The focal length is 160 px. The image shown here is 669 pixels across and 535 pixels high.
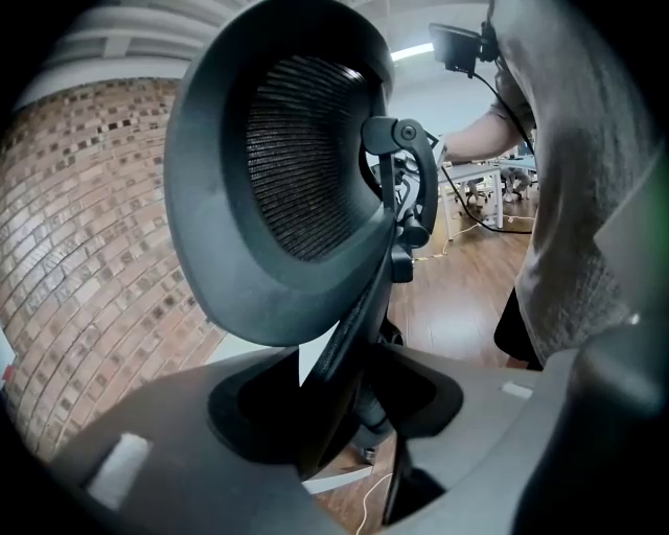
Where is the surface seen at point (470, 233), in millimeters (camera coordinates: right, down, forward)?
(1708, -425, 1585)

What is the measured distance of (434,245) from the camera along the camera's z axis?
5.696 ft

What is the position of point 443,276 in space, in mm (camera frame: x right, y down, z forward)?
(1027, 84, 1304)

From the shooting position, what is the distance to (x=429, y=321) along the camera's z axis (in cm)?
103.8

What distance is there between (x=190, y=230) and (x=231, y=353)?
69.9 cm

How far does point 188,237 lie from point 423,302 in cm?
143.9

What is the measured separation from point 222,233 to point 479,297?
1.49 m

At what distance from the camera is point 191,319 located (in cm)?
51.1

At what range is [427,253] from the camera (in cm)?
167.7

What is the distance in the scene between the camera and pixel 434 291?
123.3 cm

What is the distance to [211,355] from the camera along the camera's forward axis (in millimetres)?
538

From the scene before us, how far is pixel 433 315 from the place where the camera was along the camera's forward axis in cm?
106.3

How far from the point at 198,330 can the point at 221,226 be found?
0.77 meters

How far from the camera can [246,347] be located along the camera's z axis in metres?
0.54

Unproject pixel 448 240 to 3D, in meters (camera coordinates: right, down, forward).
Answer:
(1.412, -0.328, 1.677)

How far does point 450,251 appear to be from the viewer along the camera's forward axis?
152.1 centimetres

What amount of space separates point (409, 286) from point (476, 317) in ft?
2.13
